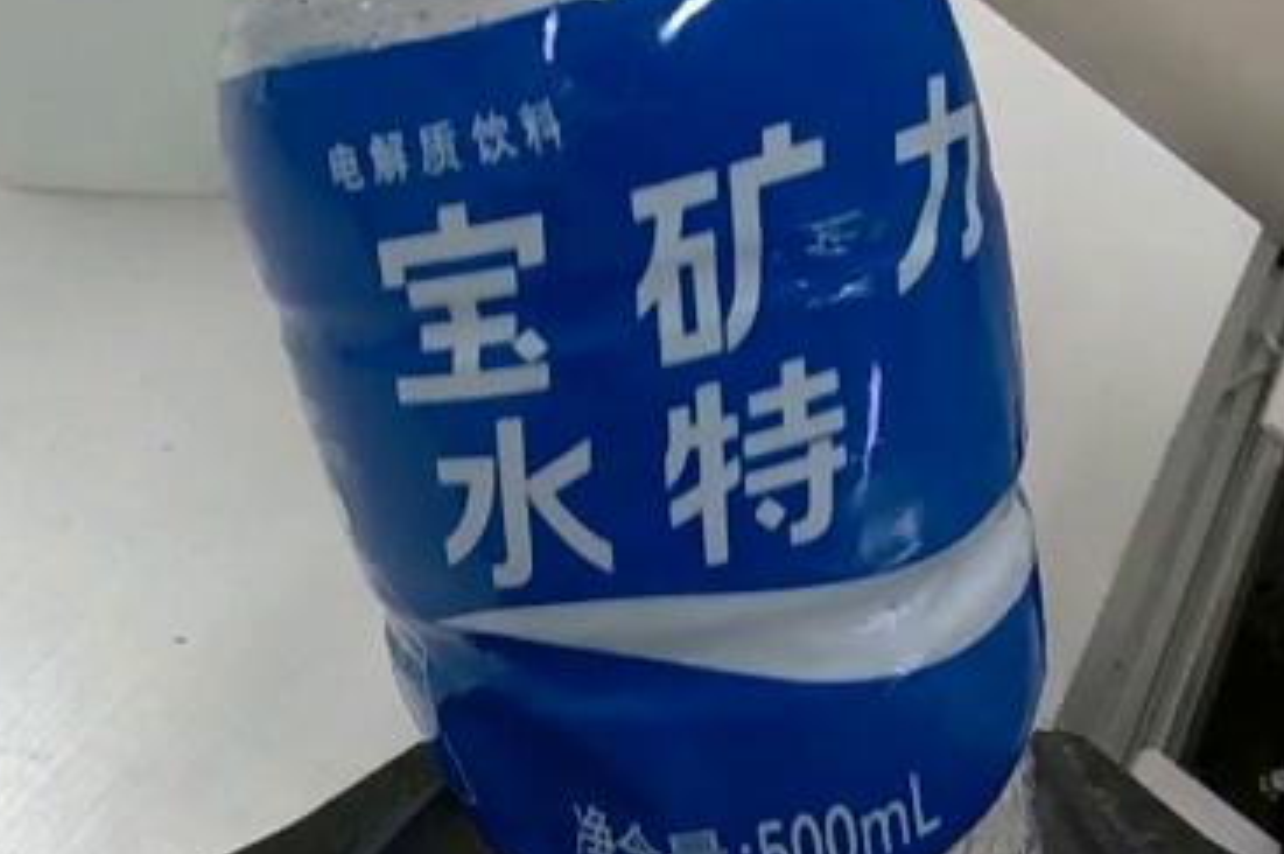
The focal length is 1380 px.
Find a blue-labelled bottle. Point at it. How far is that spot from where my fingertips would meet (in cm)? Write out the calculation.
Where the fingertips would meet: at (763, 759), depth ≈ 14.9 cm
Blue-labelled bottle: at (610, 145), depth ≈ 8.8 cm
Forward = object depth - fingertip depth = 8.8 - 14.9 = -6.1 cm
Right of the fingertips ≈ -0.8 cm
Down from the fingertips ≈ -4.6 cm
Distance = sqrt(forward^2 + right^2 + down^2) = sqrt((-6.1)^2 + (-0.8)^2 + (-4.6)^2) = 7.7 cm
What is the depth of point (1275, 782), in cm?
54.2
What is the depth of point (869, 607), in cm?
10.5
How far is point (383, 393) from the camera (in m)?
0.098
